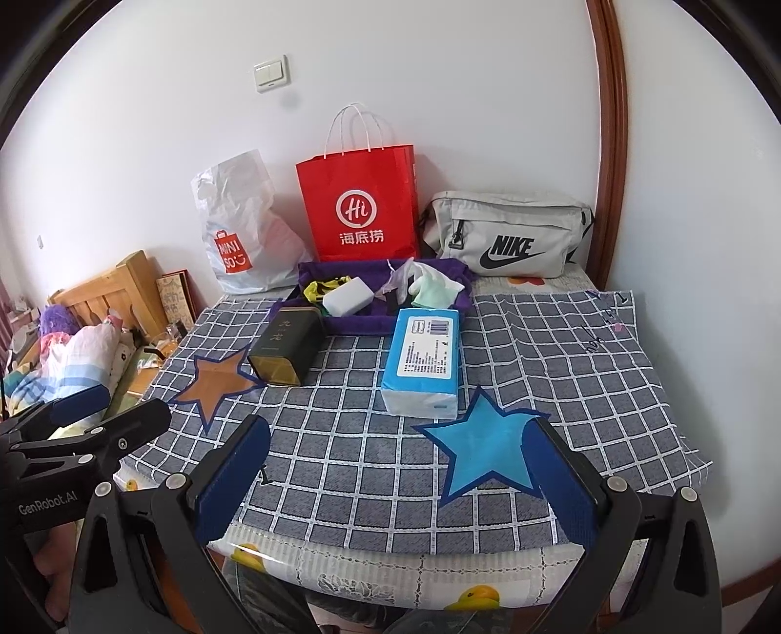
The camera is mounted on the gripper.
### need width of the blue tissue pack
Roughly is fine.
88 mm

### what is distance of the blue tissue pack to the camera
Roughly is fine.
340 mm

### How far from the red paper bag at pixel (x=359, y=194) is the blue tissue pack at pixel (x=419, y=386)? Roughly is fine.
414 mm

